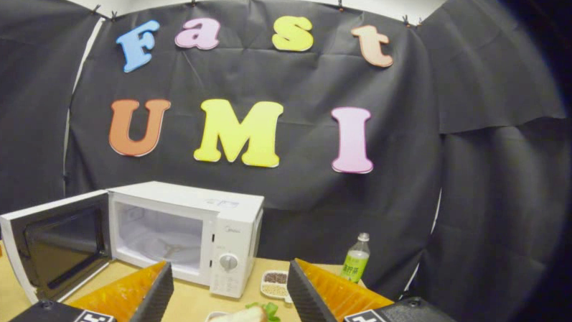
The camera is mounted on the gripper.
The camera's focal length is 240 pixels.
**Question:** Of pixel (x=336, y=261) and pixel (x=52, y=268), which is a longer way from the camera?
**Answer:** Pixel (x=336, y=261).

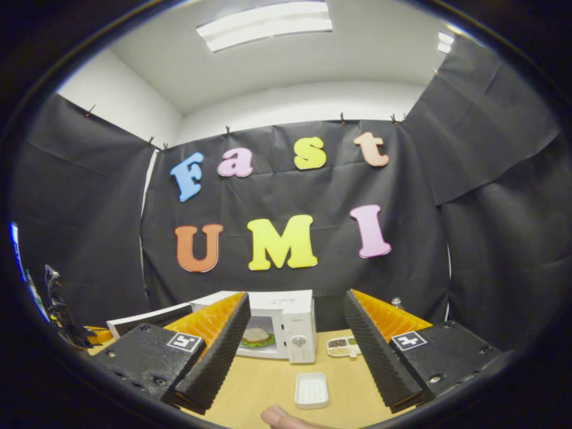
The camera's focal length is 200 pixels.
**Question:** Of pixel (x=157, y=321) and pixel (x=217, y=90), which is a longer way from the camera?
**Answer:** Pixel (x=217, y=90).

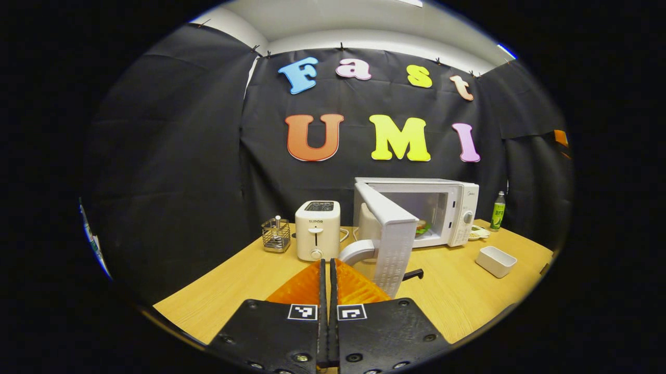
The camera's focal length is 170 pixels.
**Question:** Of pixel (x=310, y=228) and pixel (x=318, y=70), which is a longer way from the camera?
**Answer:** Pixel (x=318, y=70).

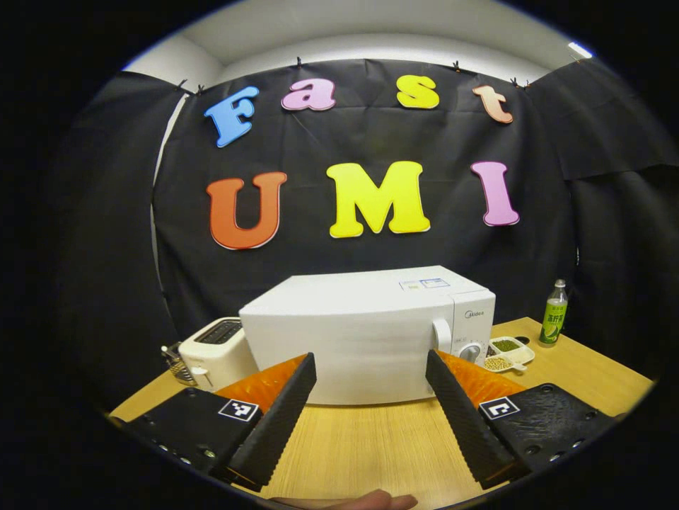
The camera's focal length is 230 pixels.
**Question:** Of pixel (x=196, y=330) and pixel (x=510, y=320), which is a longer way from the camera?
**Answer:** Pixel (x=196, y=330).

